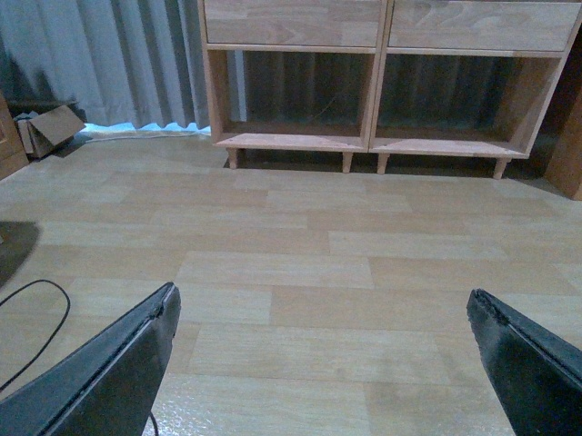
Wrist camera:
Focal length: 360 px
how far the spot at (476, 328) from the spot at (369, 120)
(in centimeters) Reply in plain English.
=> About 137.0 cm, straight-line.
Now determine: the spot at (476, 328) or the spot at (369, 120), which is farther from the camera? Reply in plain English.
=> The spot at (369, 120), I'd say.
What is the depth value of the spot at (112, 306) (centimeters)? Reply in plain English.
=> It's roughly 79.8 cm from the lens.
Any idea how far the spot at (80, 311) is from the spot at (368, 136) (centimeters)? Reply in plain English.
=> Best guess: 112.6 cm.
Say the depth of the spot at (80, 311). (in centimeters) Reply in plain English.
=> Its depth is about 78.8 cm.
Which is the more distant of the spot at (376, 45) and the spot at (368, 136)? Reply in plain English.
=> I think the spot at (368, 136).
